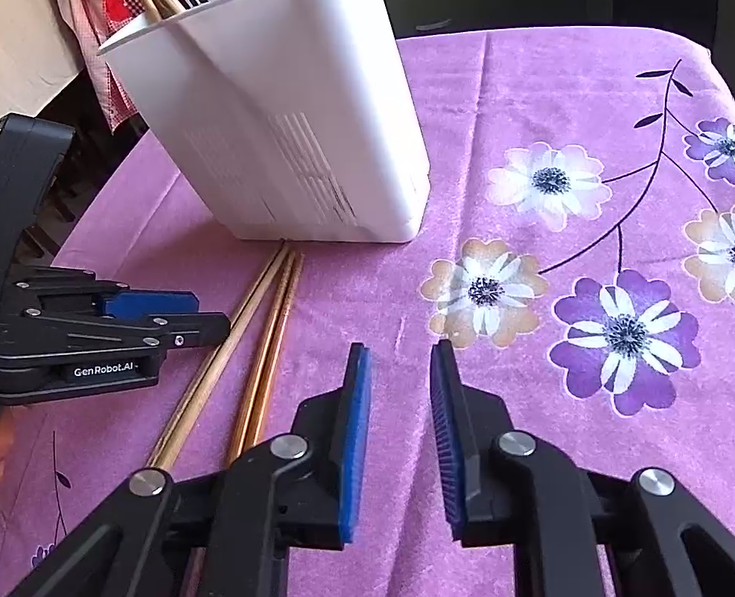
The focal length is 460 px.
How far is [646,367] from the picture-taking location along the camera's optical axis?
0.17 metres

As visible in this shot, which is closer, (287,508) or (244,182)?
(287,508)

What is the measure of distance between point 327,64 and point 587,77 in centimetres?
24.2

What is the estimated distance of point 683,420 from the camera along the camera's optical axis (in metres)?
0.15

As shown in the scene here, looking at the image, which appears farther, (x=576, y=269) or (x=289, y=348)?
(x=289, y=348)

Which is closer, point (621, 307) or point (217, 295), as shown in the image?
point (621, 307)

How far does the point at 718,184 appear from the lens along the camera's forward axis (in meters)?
0.21

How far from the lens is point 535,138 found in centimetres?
27.3

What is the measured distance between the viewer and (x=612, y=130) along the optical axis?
0.26m

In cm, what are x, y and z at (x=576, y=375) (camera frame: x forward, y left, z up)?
(18.4, -9.0, -3.5)

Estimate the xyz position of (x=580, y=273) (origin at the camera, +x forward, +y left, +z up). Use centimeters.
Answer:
(21.1, -10.6, 1.1)

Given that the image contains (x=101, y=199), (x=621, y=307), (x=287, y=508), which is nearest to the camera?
(x=287, y=508)

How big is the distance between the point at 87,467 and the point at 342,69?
269 millimetres

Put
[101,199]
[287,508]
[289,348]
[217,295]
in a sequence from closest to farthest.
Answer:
1. [287,508]
2. [289,348]
3. [217,295]
4. [101,199]

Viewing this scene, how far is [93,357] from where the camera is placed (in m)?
0.15

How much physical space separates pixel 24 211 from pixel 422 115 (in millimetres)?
276

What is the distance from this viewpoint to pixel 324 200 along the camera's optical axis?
23.9 centimetres

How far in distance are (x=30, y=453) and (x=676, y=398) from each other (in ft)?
1.30

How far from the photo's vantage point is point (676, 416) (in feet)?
0.52

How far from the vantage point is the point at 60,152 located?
137mm

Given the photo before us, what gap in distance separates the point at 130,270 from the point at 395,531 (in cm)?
27.8

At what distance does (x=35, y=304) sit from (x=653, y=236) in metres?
0.30

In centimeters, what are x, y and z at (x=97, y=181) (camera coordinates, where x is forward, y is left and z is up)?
(174.7, 121.4, 48.7)
